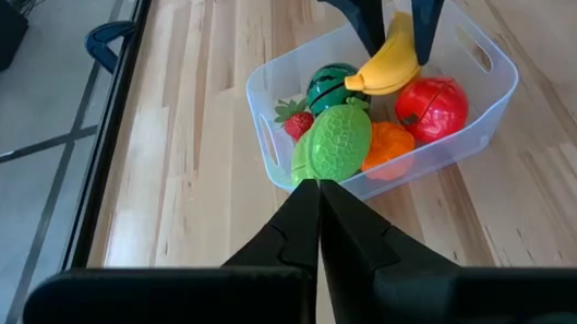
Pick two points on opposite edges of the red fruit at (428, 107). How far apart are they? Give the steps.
Actual span ≈ 5.7 cm
Edge pixels: (400, 120), (465, 92)
Apparent span = √((465 - 400)² + (120 - 92)²) = 71 px
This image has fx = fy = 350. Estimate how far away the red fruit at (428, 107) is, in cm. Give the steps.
Distance = focal length · actual span / apparent span = 350 · 5.7 / 71 = 28.1 cm
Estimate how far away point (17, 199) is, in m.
2.05
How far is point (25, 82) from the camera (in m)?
2.73
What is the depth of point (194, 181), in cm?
41.2
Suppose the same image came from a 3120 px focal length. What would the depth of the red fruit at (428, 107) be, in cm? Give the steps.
Distance = focal length · actual span / apparent span = 3120 · 5.7 / 71 = 250.5 cm
